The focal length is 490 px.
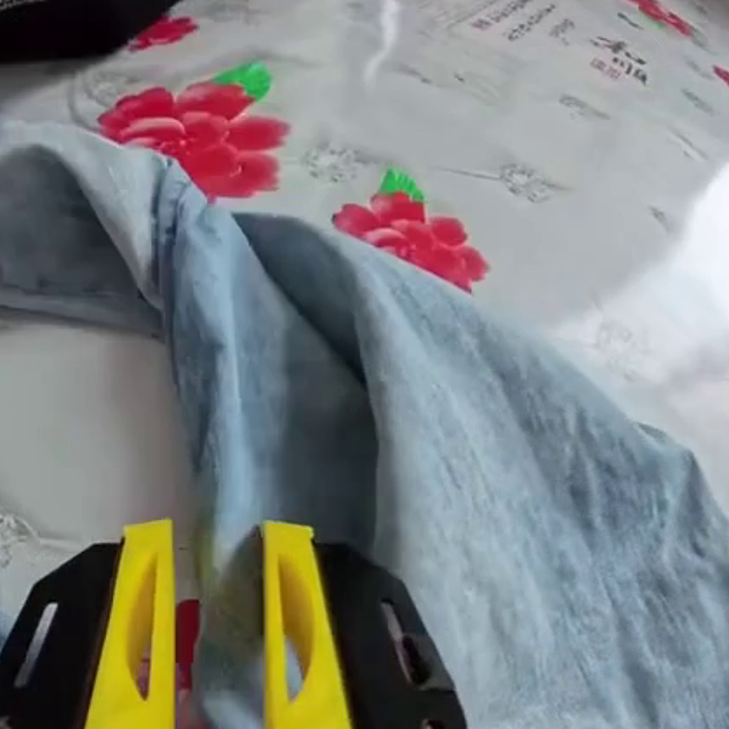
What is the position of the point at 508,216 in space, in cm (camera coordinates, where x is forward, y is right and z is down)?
(24.0, 7.1, -7.2)

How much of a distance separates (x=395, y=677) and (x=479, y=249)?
0.626 ft

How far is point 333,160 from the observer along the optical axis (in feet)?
0.796

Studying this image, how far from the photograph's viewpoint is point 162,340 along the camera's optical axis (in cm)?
18.1

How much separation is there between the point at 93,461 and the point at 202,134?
0.600 feet

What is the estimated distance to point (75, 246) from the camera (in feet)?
0.605

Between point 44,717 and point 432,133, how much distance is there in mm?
293

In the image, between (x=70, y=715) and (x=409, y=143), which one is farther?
(x=409, y=143)

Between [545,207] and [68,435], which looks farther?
[545,207]

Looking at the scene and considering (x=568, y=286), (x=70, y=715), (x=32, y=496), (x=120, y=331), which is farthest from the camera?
(x=568, y=286)

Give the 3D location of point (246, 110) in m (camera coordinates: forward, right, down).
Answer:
(0.259, -0.053, -0.143)

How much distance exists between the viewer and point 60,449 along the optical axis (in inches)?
6.06

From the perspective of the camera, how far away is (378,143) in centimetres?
25.4

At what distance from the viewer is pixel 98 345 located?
17.7 centimetres

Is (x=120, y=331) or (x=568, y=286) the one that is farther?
(x=568, y=286)

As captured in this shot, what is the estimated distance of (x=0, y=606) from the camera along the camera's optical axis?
12.1 centimetres

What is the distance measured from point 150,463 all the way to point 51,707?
11.3 cm

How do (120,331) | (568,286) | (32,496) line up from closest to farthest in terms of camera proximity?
(32,496) → (120,331) → (568,286)

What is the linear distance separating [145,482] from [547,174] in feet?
0.827

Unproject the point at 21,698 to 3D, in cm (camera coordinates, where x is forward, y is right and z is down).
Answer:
(4.8, -5.1, 4.9)

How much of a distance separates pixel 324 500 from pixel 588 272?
0.555 ft

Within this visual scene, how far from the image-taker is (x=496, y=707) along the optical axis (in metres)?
0.134

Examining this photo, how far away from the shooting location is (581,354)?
0.209m
